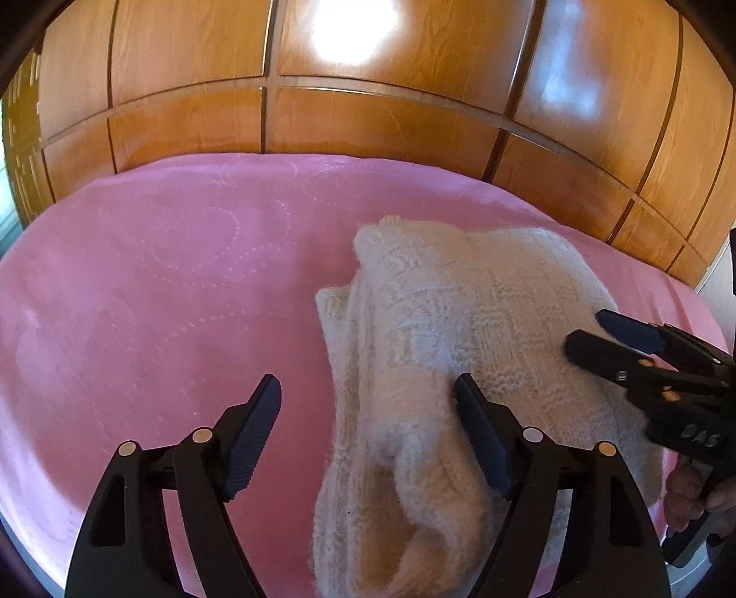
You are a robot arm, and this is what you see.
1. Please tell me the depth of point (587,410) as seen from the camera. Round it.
0.10 metres
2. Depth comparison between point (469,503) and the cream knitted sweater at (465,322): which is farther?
the cream knitted sweater at (465,322)
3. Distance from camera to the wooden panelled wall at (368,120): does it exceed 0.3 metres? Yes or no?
yes
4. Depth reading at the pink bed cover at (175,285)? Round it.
0.18 metres
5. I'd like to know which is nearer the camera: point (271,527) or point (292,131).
point (271,527)
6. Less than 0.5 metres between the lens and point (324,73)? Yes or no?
yes
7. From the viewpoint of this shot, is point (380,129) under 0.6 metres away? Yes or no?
yes
